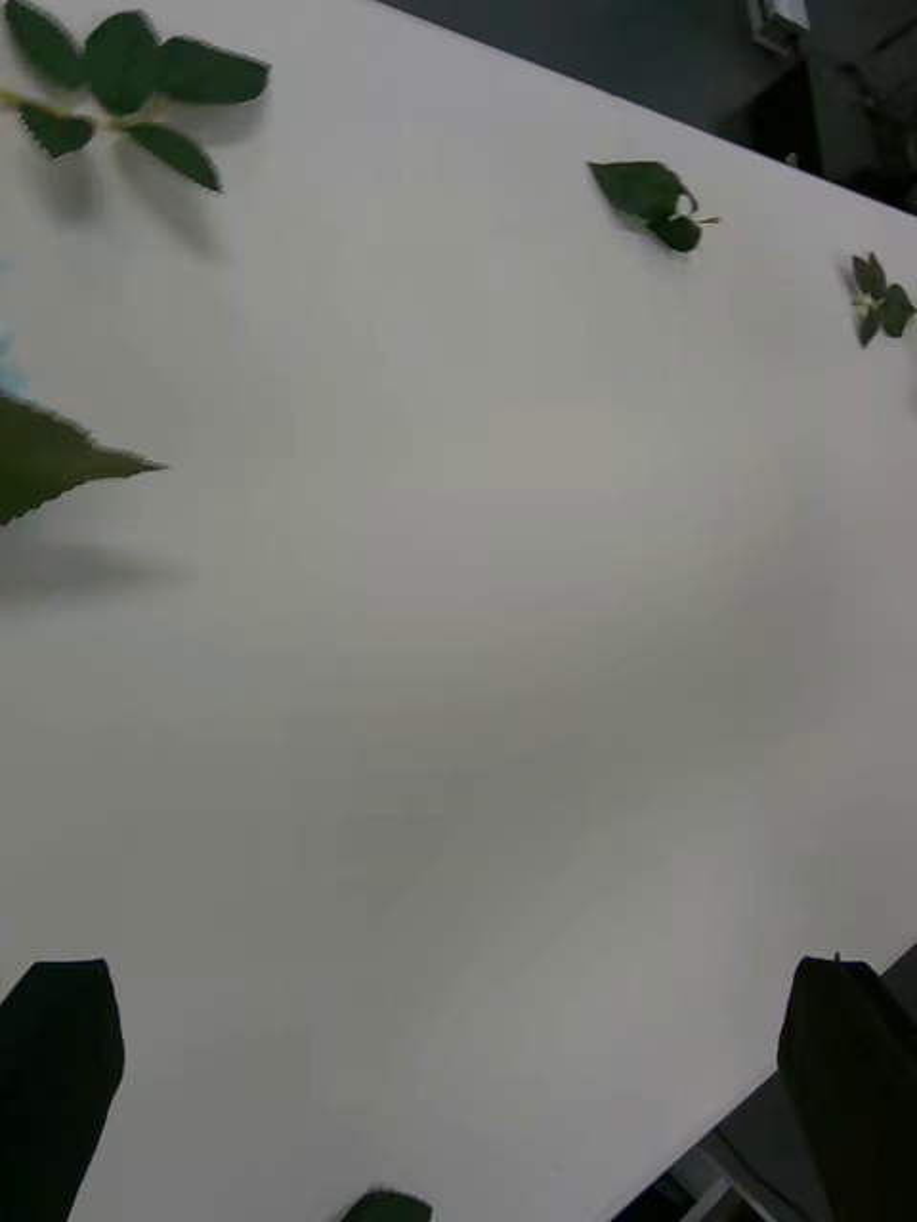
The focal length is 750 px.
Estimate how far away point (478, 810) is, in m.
0.407
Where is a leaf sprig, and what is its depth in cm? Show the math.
Pixel: (874, 302)
Endpoints: (880, 265), (888, 335)
Span in the image = √((888 - 880)² + (335 - 265)²) = 70 px
Physical span ≈ 7.8 cm
Distance from the camera = focal length · physical span / span in the image = 750 · 7.8 / 70 = 83.6 cm
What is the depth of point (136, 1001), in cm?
30.0
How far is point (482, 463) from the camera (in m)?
0.444
